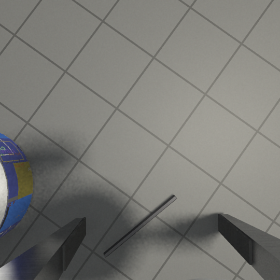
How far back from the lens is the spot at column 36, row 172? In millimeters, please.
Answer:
143 millimeters
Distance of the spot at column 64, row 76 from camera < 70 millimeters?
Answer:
no
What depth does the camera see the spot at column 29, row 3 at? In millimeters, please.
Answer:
147 millimeters
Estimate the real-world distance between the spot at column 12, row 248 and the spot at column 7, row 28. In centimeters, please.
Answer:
17.1 centimeters
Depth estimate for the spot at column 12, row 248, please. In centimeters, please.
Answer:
14.2 centimeters
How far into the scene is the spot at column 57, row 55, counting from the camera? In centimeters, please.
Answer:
14.6 centimeters
